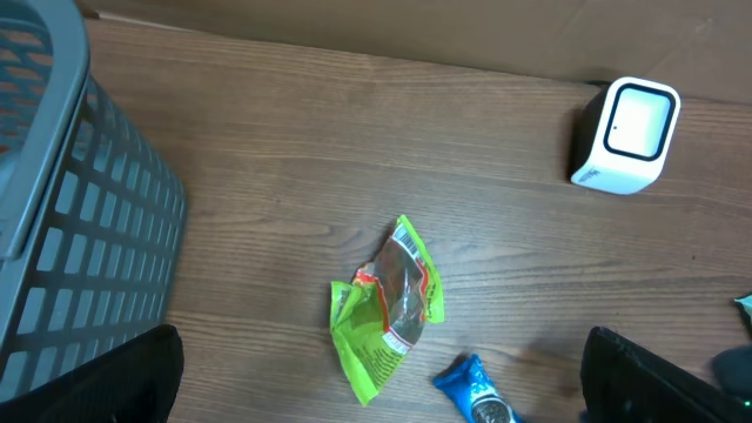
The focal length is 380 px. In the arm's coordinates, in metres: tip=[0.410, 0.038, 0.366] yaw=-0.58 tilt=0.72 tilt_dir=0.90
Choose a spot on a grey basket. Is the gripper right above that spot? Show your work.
Grey basket: pixel (71, 235)
Spot straight below the gripper: (353, 322)
Error right in the image ≈ -0.195 m
Error up in the image ≈ 0.059 m
Image right, in the arm's axes = (cos(yaw), sin(yaw)) = (cos(-0.58), sin(-0.58)) = (0.836, -0.548)
Image up, in the arm's axes = (-sin(yaw), cos(yaw)) = (0.548, 0.836)
Move = error right × image right + error up × image up = -0.195 × (0.836, -0.548) + 0.059 × (0.548, 0.836) = (-0.131, 0.156) m
Target = tip + move = (0.410, 0.038) + (-0.131, 0.156) = (0.279, 0.194) m
Distance to move = √((-0.131)² + 0.156²) = 0.204 m
Lined up (within 0.02 m)? 0.204 ≥ 0.02, so no
